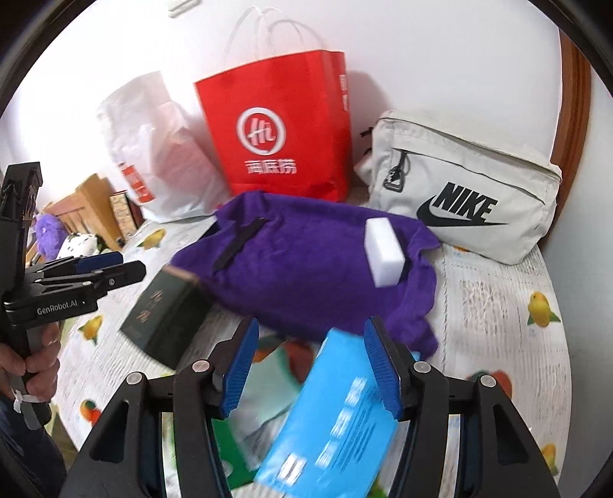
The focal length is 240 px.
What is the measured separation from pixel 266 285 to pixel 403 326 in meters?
0.186

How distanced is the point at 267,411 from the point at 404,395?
20.4cm

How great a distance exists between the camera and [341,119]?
0.327 metres

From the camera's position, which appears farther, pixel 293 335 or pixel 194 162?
pixel 194 162

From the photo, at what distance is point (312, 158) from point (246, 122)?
0.124 m

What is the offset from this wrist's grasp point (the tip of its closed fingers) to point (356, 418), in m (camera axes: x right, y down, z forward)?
(0.034, 0.085, 0.020)

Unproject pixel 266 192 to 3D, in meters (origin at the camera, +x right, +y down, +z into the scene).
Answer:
(-0.085, -0.128, 0.423)

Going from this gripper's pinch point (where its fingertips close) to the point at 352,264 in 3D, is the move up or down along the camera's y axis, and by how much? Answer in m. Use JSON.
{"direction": "up", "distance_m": 0.031}

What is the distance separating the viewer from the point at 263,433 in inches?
7.64

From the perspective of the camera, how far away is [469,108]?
11.79 inches

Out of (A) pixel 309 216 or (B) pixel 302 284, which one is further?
(A) pixel 309 216

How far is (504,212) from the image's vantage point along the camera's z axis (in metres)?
0.248

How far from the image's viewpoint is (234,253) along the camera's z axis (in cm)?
36.1

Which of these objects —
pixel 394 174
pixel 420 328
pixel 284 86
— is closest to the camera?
pixel 420 328

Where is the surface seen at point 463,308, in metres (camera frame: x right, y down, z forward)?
(0.197, 0.062, 0.257)

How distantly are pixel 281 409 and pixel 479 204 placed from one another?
358mm

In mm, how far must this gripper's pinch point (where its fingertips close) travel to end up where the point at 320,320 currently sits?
149

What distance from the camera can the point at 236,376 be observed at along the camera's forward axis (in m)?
0.078

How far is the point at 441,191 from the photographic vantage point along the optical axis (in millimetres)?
284

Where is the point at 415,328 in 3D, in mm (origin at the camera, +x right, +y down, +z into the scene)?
(105, 69, 215)

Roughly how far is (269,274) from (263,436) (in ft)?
0.699

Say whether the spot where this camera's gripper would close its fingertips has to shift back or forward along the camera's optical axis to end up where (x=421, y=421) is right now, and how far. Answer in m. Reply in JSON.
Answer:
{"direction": "back", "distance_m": 0.082}

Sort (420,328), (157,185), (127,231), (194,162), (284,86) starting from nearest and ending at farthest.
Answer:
(420,328) → (284,86) → (157,185) → (194,162) → (127,231)

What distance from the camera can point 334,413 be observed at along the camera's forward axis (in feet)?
0.510

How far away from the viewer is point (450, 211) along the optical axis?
289mm

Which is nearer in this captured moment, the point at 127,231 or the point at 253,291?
the point at 253,291

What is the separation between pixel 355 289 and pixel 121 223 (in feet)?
3.207
